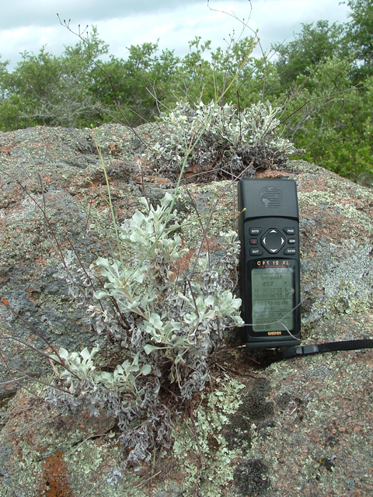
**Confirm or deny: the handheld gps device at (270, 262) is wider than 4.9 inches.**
nope

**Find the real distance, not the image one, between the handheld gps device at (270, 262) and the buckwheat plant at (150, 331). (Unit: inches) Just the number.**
6.2

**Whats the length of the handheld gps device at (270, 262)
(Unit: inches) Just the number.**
6.1

